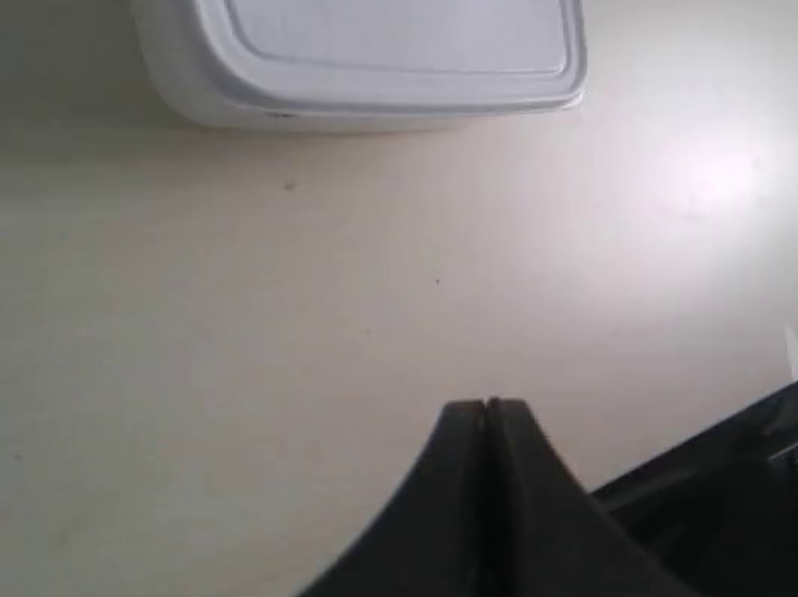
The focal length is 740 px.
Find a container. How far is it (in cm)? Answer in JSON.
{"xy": [363, 21], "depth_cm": 26.7}
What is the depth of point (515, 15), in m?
0.32
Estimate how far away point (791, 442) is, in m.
0.54
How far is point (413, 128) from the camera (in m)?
0.35
